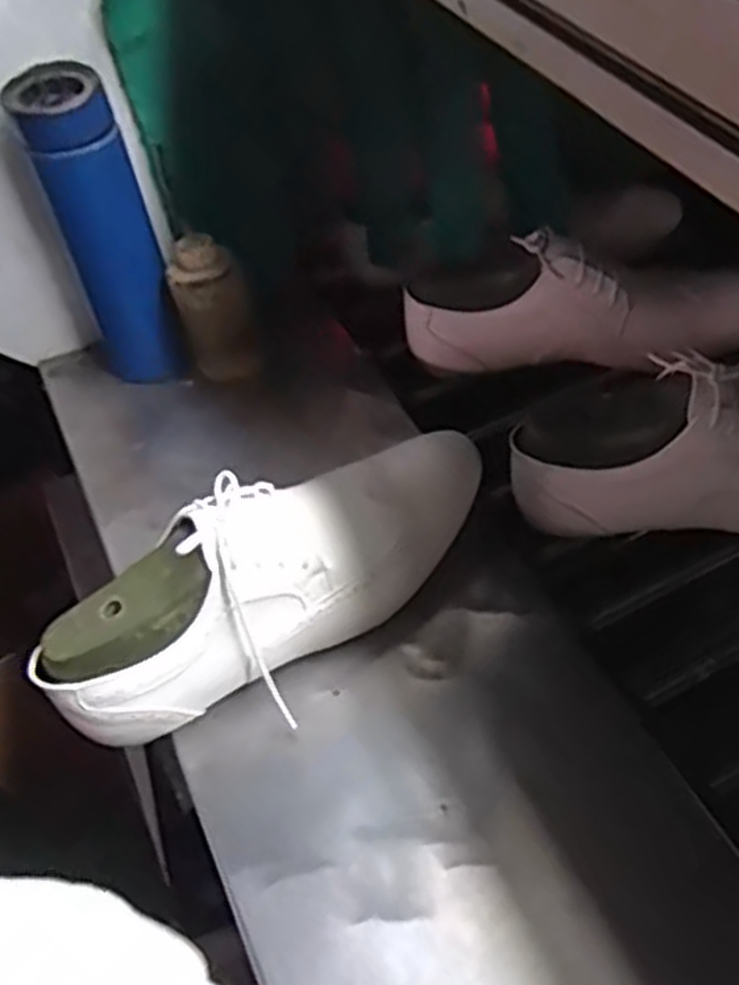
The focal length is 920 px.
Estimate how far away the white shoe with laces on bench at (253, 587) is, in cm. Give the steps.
Edge pixels: (100, 744), (454, 431)
Physical size: about 27.6 cm
Size in pixels = sqrt((454 - 100)^2 + (744 - 431)^2) = 473 px
Distance = focal length * physical size / size in pixels = 920 * 27.6 / 473 = 53.7 cm
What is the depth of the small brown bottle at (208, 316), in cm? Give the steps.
Edge pixels: (190, 232), (238, 380)
Physical size: about 11.8 cm
Size in pixels = sqrt((238 - 190)^2 + (380 - 232)^2) = 156 px
Distance = focal length * physical size / size in pixels = 920 * 11.8 / 156 = 69.6 cm
